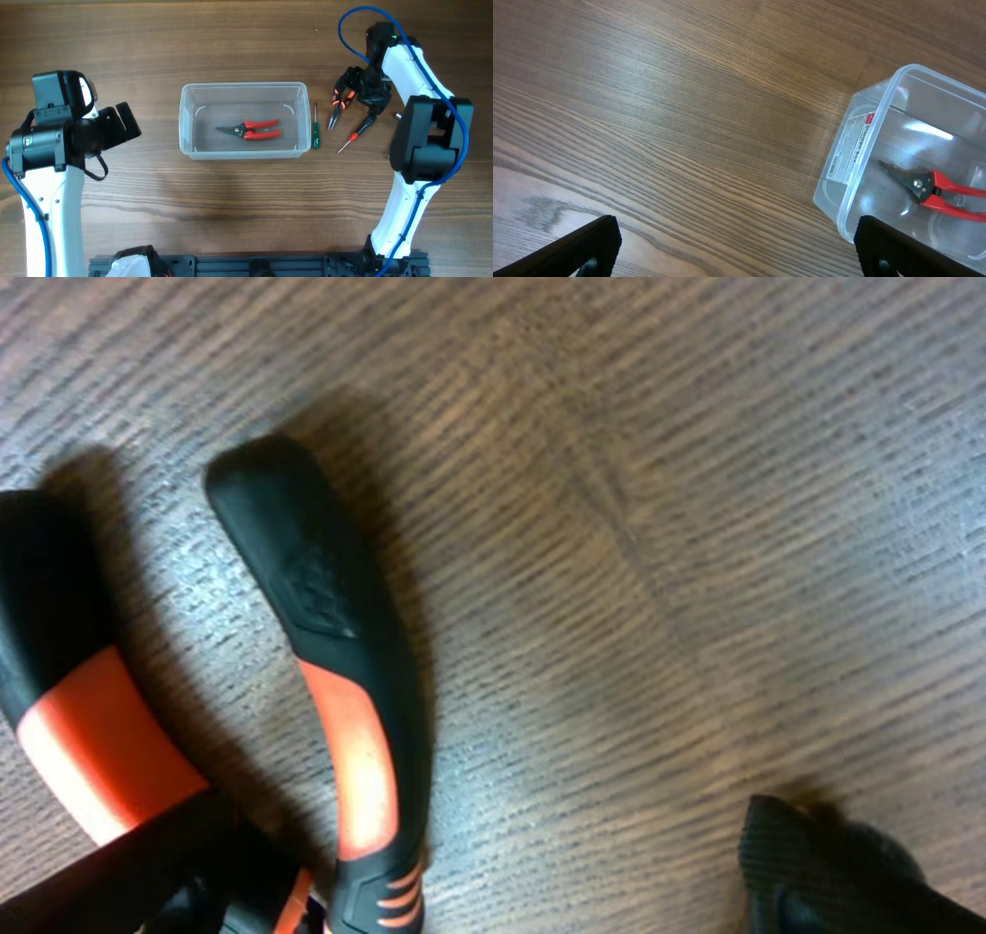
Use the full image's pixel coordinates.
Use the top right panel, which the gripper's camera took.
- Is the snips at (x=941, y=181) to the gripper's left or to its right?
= right
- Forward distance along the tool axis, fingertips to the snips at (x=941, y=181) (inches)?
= 7.7
